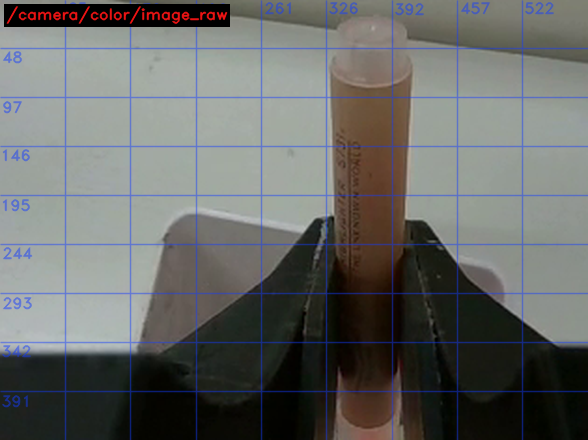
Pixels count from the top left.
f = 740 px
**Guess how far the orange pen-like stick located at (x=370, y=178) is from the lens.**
Approx. 0.108 m

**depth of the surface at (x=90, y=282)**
Approx. 0.354 m

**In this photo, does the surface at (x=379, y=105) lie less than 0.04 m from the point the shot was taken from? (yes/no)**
No

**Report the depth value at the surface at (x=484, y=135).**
Approx. 0.381 m

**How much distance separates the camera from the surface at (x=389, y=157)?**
Approx. 0.107 m

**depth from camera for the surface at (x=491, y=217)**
Approx. 0.356 m

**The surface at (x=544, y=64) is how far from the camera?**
Approx. 0.403 m

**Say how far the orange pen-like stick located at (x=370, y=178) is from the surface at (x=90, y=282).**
Approx. 0.269 m

